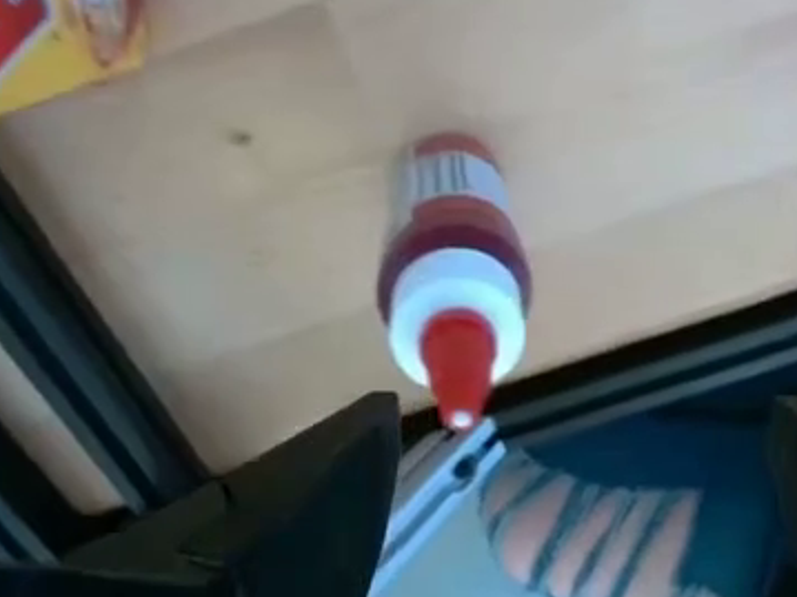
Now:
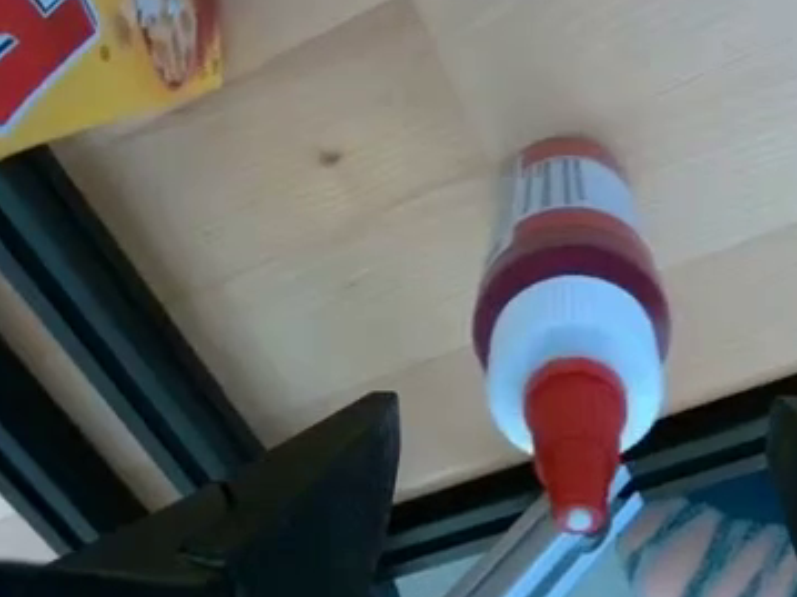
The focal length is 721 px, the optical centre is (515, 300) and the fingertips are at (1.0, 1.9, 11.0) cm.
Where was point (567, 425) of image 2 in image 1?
[453, 361]
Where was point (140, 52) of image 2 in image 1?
[82, 34]
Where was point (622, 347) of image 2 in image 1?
[496, 303]
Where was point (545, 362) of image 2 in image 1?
[438, 312]
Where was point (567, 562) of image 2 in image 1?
[438, 501]
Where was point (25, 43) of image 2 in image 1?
out of view
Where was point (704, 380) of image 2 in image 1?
[560, 343]
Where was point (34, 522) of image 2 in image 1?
out of view
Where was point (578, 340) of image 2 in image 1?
[463, 297]
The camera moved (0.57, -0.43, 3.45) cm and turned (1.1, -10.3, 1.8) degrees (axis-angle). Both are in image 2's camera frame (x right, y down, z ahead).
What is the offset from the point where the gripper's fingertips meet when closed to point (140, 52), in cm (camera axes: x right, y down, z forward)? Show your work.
In image 1: (82, 34)
Lens distortion: small
Without the rotation = (82, 34) rotated by (-1.1, 10.3, -1.8) degrees = (238, 82)
Parallax in x = 238 - 140 = 98 px
Pixels from centre = 238 - 515 = -277 px
Depth = (focal length * move right - pixels from centre * move ahead) / parallax = (721 * 0.57 - (-277) * 3.45) / 98 = (410.97 - (-955.65)) / 98 = 1366.62 / 98 = 13.9 cm
Right of the camera = (x - centre x) * depth / focal length = (140 - 515) * 13.9 / 721 = -7.2 cm
Down from the camera = (y - centre y) * depth / focal length = (52 - 300) * 13.9 / 721 = -4.8 cm
From the fingertips = (right, down, depth) - fingertips = (-7.2, -4.8, 13.9) - (1.0, 1.9, 11.0) = (-8.2, -6.7, 2.9) cm
Between the fingers? no
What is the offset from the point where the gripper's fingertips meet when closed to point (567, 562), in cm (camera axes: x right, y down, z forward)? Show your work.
In image 1: (438, 501)
Lens distortion: small
Without the rotation = (438, 501) rotated by (-1.1, 10.3, -1.8) degrees = (575, 516)
Parallax in y = 516 - 562 = -46 px
Pixels from centre = 516 - 300 = 216 px
Depth = (focal length * move down - pixels from centre * move ahead) / parallax = (721 * (-0.43) - 216 * 3.45) / (-46) = (-310.03 - 745.2) / (-46) = -1055.23 / (-46) = 22.9 cm
Right of the camera = (x - centre x) * depth / focal length = (567 - 515) * 22.9 / 721 = 1.7 cm
Down from the camera = (y - centre y) * depth / focal length = (562 - 300) * 22.9 / 721 = 8.3 cm
From the fingertips = (right, down, depth) - fingertips = (1.7, 8.3, 22.9) - (1.0, 1.9, 11.0) = (0.7, 6.4, 11.9) cm
Between the fingers? no
